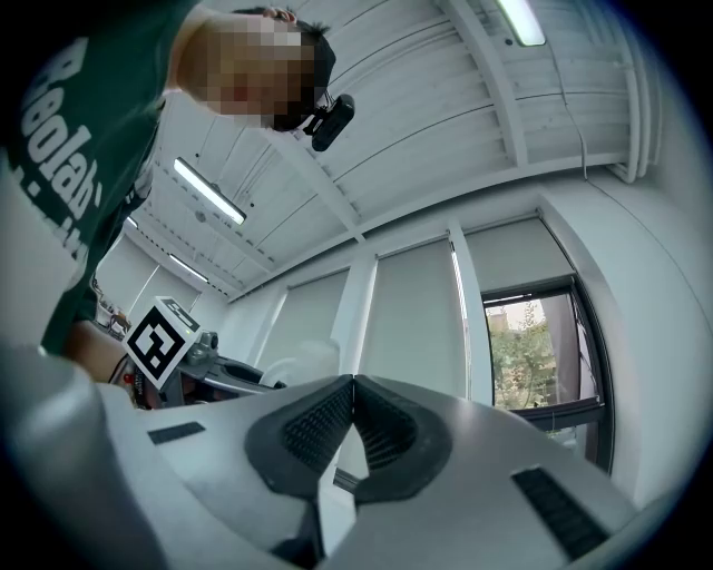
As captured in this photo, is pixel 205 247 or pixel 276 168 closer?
pixel 276 168

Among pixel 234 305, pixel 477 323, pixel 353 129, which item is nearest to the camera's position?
pixel 477 323

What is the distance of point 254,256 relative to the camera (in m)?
2.33

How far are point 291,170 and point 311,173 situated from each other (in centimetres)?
30.3

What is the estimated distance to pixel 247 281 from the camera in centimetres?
311.2

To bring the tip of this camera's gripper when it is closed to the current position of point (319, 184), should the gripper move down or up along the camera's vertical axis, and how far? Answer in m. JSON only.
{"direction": "up", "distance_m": 0.907}

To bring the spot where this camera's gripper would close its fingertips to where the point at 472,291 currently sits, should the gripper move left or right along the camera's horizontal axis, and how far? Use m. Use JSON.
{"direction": "right", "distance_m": 0.617}

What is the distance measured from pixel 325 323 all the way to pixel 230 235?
6.453 ft

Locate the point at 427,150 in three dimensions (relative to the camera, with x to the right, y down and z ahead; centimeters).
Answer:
(53.3, -104.5, 103.4)

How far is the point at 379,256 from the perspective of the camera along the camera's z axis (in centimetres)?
164.5

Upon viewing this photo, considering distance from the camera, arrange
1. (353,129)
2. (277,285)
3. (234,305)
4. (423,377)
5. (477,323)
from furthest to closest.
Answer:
(234,305), (277,285), (353,129), (423,377), (477,323)

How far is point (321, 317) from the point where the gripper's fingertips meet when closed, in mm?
1608

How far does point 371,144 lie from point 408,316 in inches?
53.22

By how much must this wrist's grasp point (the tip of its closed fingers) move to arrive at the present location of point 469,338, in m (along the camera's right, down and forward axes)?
(0.529, 0.194, 0.577)

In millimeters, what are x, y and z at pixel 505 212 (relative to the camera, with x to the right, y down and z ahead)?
(1135, -573, 987)

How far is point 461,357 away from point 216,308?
5.31 meters

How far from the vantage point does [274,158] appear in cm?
123.3

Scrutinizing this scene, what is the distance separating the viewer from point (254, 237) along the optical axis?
2.13 m

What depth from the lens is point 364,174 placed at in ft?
4.26

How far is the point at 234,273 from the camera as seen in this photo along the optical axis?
3.00m

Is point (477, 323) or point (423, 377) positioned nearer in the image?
point (477, 323)

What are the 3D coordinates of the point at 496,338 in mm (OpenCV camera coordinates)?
(837, 320, 824)

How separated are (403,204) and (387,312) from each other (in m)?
0.92

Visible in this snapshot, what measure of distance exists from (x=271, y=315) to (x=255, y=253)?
39.54 inches

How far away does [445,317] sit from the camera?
0.99 metres

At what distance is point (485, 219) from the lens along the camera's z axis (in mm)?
1094

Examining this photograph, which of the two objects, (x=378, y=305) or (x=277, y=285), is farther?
(x=277, y=285)
